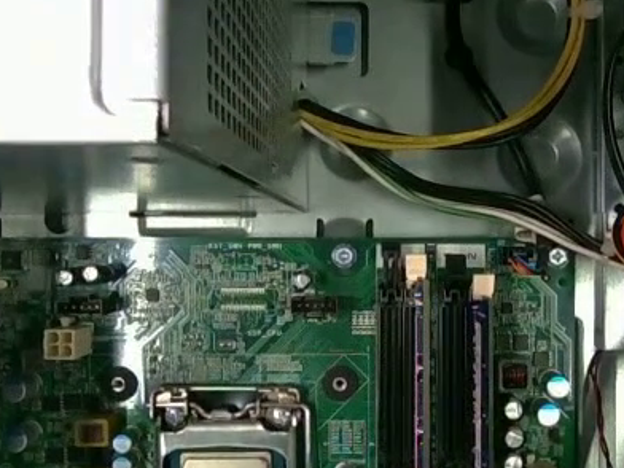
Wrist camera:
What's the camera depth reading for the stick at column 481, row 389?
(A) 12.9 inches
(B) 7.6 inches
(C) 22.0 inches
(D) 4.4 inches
(B)

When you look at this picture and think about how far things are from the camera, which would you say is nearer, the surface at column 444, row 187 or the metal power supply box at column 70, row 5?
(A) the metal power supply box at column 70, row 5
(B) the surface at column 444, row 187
(A)

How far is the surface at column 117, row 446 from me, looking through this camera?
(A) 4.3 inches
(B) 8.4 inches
(B)

